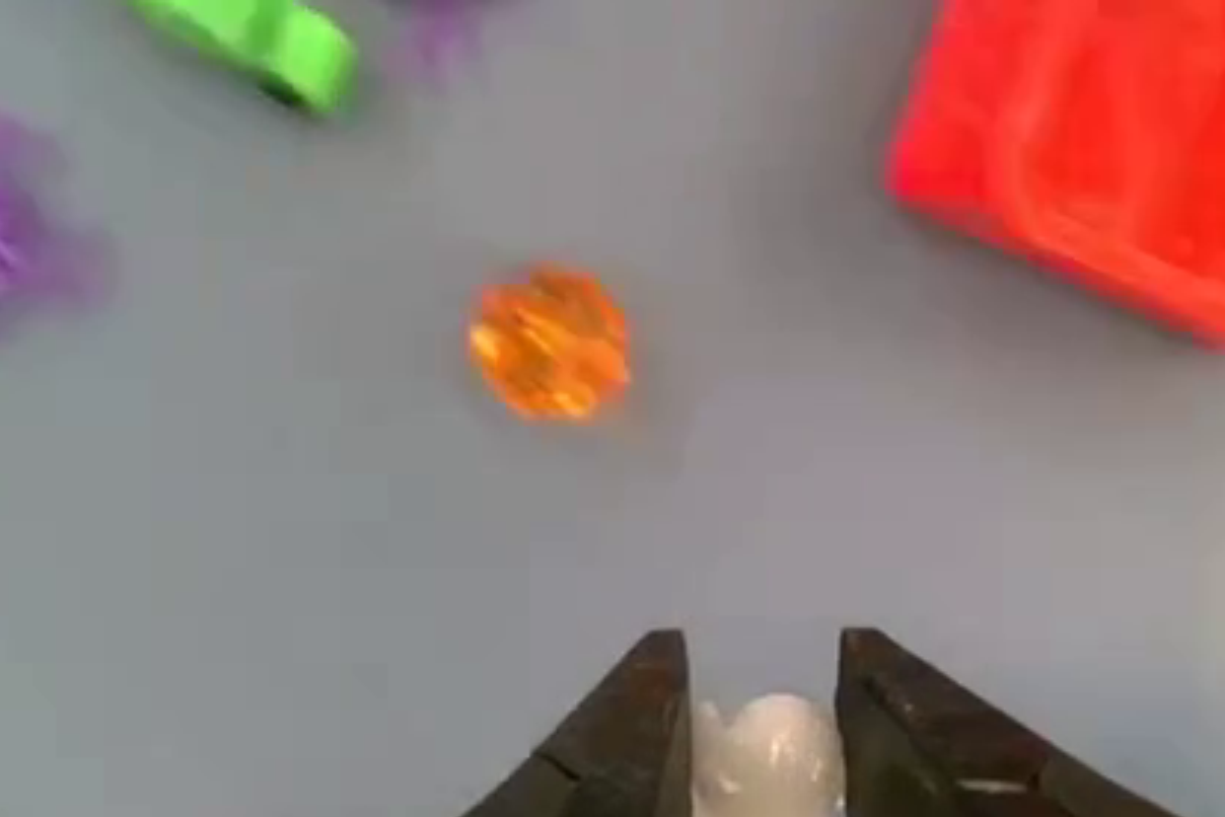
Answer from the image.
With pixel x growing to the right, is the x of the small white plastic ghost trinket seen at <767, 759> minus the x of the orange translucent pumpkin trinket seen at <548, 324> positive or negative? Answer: positive
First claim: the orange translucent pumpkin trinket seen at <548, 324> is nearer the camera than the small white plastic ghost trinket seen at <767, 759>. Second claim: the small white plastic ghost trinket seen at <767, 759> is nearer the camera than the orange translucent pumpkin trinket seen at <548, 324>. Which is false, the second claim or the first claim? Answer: the first claim
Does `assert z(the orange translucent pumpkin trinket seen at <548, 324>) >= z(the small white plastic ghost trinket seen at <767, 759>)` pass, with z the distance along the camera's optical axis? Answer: yes
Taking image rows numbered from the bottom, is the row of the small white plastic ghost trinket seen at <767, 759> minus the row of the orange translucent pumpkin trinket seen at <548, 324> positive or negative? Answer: negative
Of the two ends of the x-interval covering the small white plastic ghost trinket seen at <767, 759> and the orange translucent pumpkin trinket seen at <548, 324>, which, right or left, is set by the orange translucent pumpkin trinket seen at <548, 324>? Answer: left
